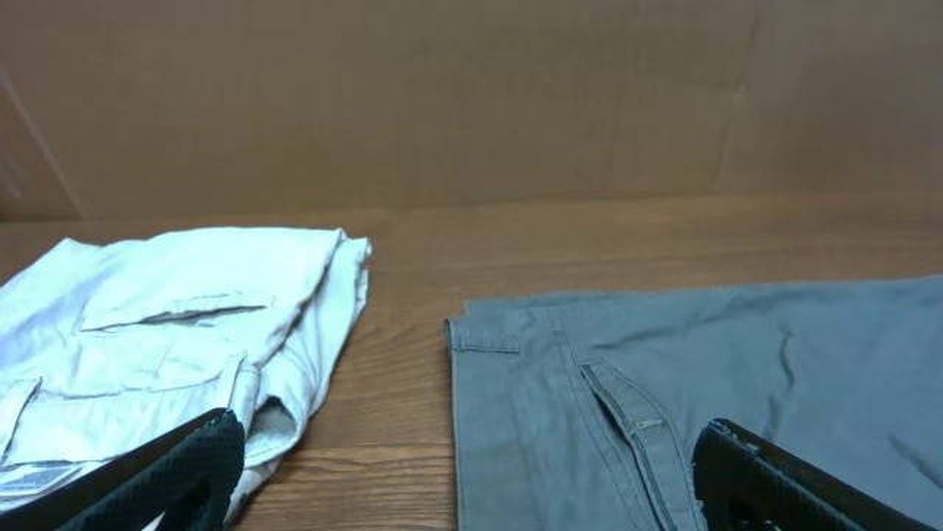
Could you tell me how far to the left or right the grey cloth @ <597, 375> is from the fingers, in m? 0.085 metres to the right
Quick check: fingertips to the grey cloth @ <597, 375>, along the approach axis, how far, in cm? around 19.1 centimetres
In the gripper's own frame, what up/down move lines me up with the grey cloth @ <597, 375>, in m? 0.138 metres down
